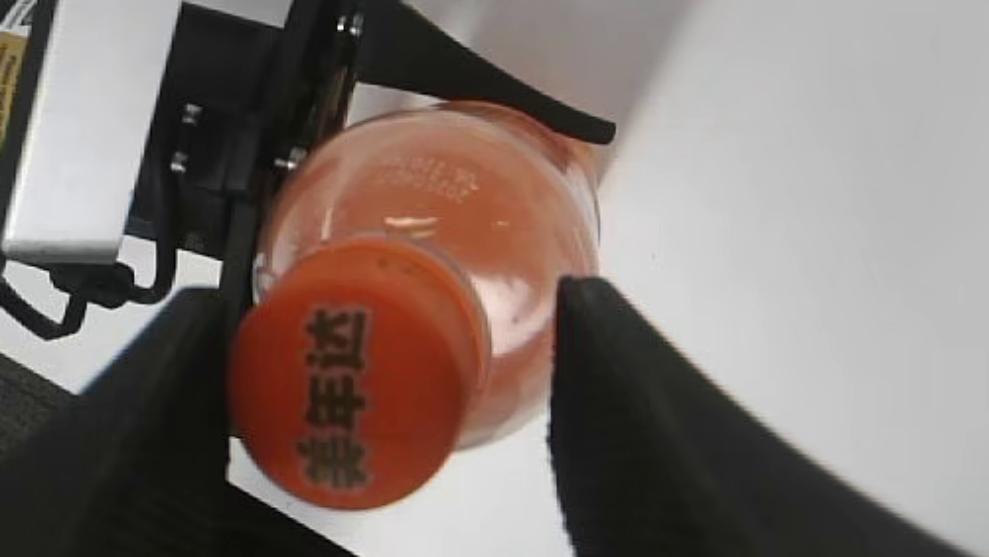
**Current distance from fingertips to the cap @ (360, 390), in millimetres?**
11 millimetres

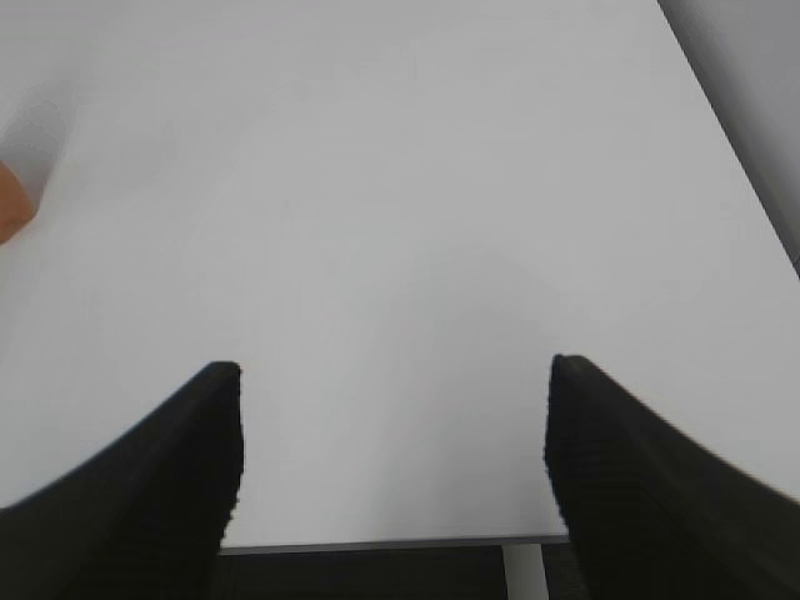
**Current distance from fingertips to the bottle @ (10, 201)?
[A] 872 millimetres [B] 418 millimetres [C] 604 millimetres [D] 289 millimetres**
B

